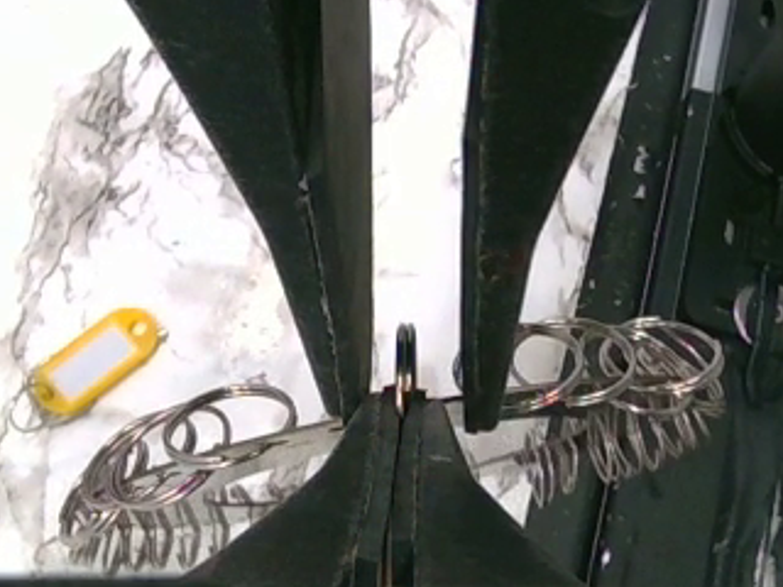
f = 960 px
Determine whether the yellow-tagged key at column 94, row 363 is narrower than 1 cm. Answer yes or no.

no

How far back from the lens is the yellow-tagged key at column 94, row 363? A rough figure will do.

0.35 m

